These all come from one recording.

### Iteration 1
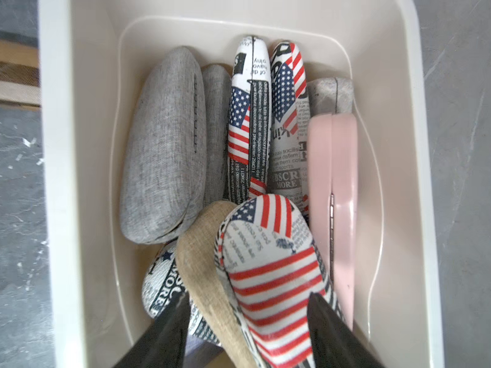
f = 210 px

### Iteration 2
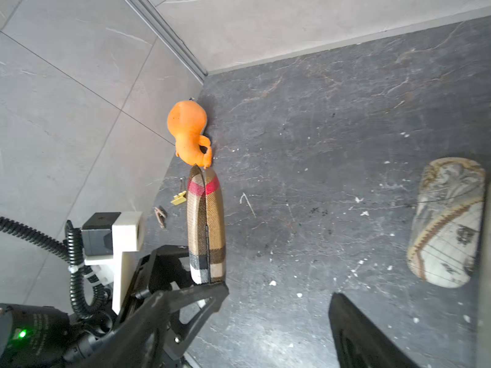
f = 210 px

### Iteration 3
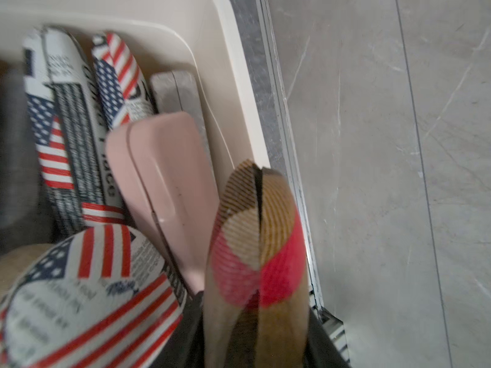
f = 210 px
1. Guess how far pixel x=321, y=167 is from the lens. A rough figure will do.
approx. 400 mm
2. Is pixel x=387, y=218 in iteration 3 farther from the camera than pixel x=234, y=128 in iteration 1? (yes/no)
yes
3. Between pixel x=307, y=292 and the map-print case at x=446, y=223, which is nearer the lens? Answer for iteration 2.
the map-print case at x=446, y=223
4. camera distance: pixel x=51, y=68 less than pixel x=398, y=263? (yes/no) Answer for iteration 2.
no
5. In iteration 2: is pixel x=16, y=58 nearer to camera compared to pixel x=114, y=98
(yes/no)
yes
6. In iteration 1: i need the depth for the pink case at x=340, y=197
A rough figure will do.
approx. 127 mm
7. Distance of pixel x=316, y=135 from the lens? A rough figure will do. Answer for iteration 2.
approx. 429 mm
